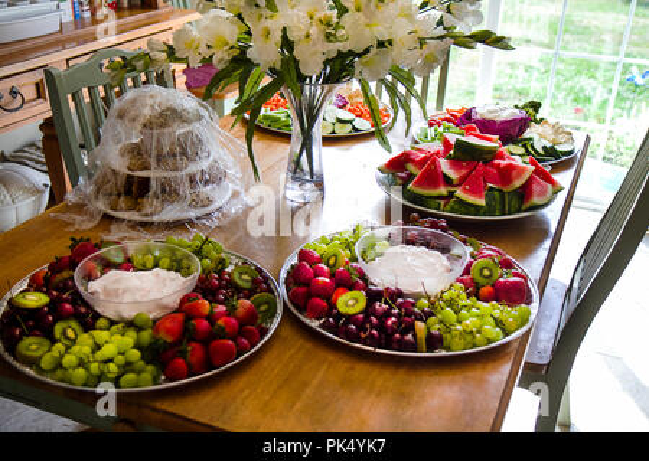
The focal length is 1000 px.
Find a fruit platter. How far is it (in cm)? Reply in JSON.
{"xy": [407, 306], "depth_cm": 161.2}
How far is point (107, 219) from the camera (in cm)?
194.4
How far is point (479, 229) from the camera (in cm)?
196.6
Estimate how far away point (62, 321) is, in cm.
156.4
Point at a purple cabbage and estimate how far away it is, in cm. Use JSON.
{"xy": [498, 126], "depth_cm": 232.5}
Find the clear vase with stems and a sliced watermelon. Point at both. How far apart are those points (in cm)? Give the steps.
Clear vase with stems: at (306, 141), depth ~ 194.6 cm
Sliced watermelon: at (473, 149), depth ~ 200.6 cm
Gap across the image ~ 33.5 cm
Depth gap = 200.6 - 194.6 = 6.0 cm
Distance = sqrt(gap across the image**2 + depth gap**2) = sqrt(33.5**2 + 6.0**2) = 34.0 cm
